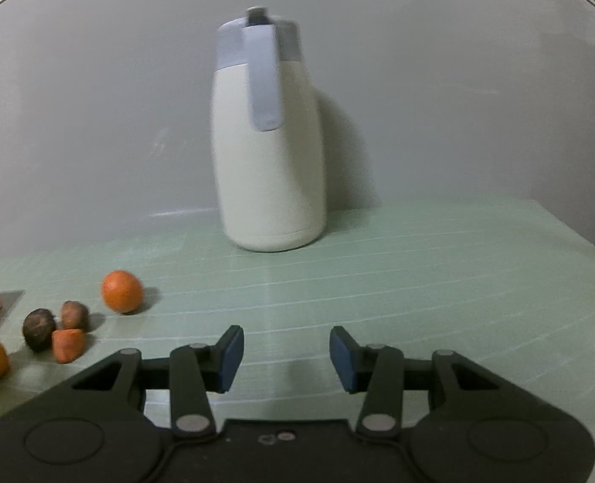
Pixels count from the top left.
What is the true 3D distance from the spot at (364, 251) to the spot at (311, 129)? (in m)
It comes to 0.145 m.
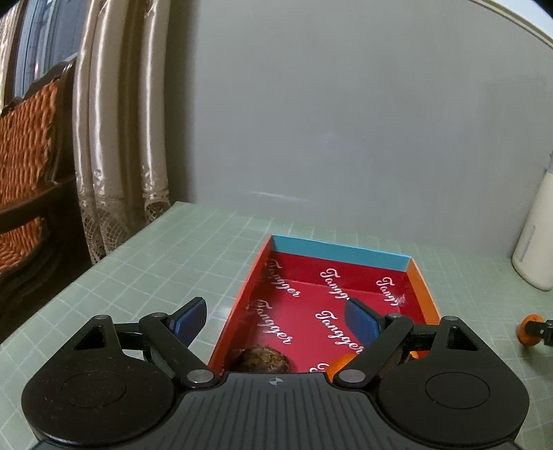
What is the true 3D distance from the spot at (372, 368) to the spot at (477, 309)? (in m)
It comes to 0.322 m.
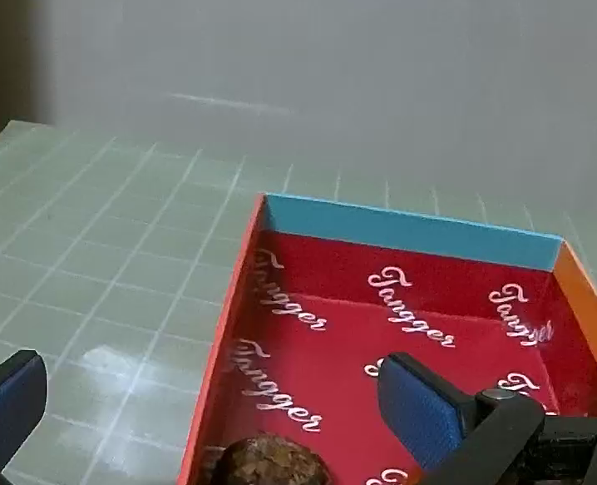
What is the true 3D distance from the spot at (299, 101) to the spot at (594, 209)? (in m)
It comes to 0.285 m.
